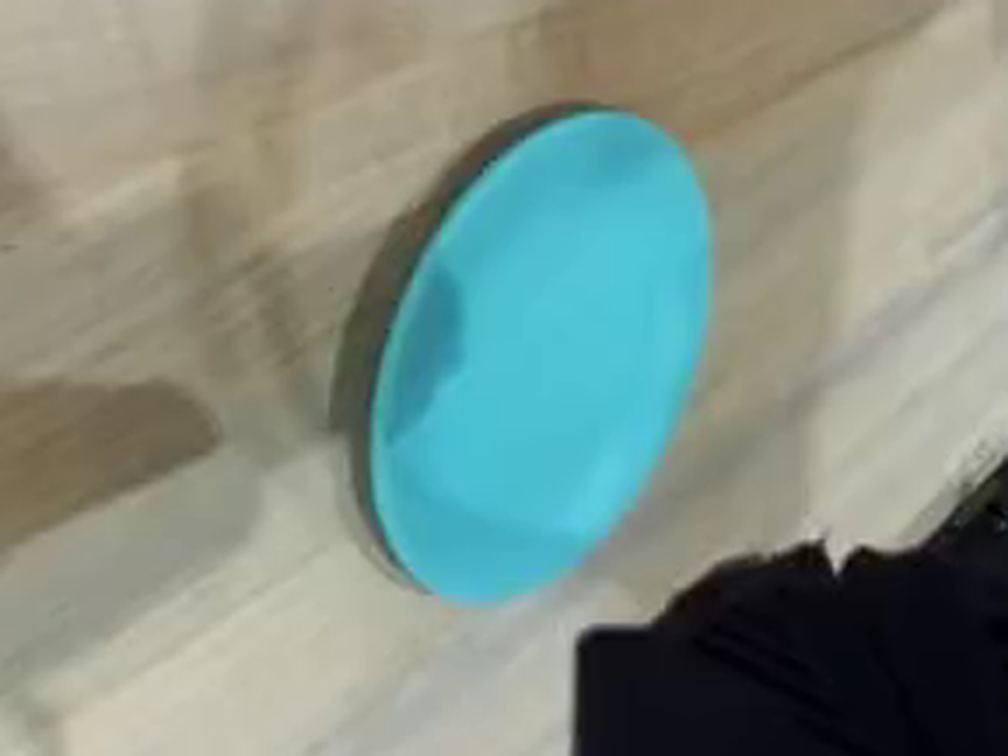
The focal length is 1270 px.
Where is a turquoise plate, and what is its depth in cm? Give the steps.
Position in the image: (547, 327)
Edges: (444, 597), (636, 116)
Apparent size = √((636 − 444)² + (597 − 116)²) = 518 px
Real size ≈ 11.3 cm
Distance from the camera = focal length × real size / apparent size = 1270 × 11.3 / 518 = 27.7 cm
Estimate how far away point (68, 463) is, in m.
0.21
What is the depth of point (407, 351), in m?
0.25
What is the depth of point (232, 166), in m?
0.21
